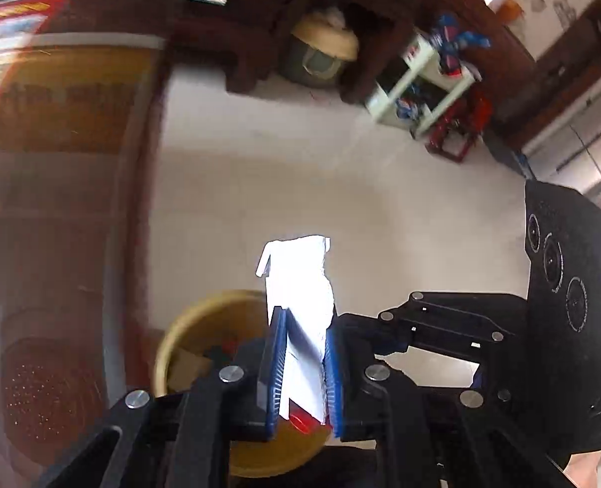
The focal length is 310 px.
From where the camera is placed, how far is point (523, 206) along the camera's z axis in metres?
2.142

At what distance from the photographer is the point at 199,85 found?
1.030 m

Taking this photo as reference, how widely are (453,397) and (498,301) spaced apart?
0.388 ft

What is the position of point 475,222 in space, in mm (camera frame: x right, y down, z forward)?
(964, -117, 1497)

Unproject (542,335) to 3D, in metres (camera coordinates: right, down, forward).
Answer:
(0.102, 0.039, 0.096)

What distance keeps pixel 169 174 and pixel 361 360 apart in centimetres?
84.7

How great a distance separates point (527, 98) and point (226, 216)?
3343mm

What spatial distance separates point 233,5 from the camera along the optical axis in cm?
75.7

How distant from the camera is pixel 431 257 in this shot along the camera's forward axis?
1166 mm

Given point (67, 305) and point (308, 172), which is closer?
point (67, 305)

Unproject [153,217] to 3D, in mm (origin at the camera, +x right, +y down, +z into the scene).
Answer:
(-378, -68, 728)

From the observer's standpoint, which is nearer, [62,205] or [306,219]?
[62,205]

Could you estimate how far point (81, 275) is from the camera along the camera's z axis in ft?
0.488

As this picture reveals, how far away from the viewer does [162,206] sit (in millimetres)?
753

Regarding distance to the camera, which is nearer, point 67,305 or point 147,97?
point 67,305

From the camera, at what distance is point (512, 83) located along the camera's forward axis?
157.2 centimetres

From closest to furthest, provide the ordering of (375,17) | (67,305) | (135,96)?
1. (67,305)
2. (135,96)
3. (375,17)

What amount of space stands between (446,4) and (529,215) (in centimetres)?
153.1

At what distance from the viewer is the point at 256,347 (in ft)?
0.310

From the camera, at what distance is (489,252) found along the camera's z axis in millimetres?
1442

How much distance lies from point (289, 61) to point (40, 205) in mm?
1275

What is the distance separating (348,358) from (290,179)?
948mm

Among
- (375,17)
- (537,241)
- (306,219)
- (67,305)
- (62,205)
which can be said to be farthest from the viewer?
(375,17)
